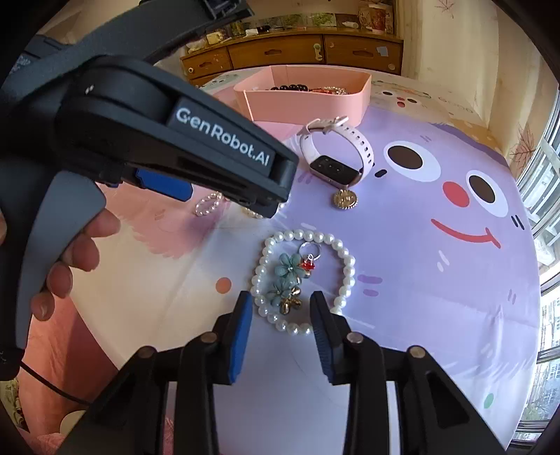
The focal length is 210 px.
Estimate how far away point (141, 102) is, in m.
0.037
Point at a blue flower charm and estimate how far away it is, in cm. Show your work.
Pixel: (290, 269)
Endpoints: (280, 261), (305, 271)
Size in pixels = sqrt((305 - 280)^2 + (271 - 261)^2) = 27 px
True size: about 1.9 cm
Distance = focal length * true size / size in pixels = 210 * 1.9 / 27 = 14.8 cm
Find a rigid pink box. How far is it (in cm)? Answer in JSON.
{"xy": [282, 106], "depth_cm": 22.5}
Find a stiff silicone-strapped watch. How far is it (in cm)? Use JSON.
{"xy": [341, 176], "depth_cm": 17.4}
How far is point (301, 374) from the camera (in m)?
0.113
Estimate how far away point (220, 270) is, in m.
0.158
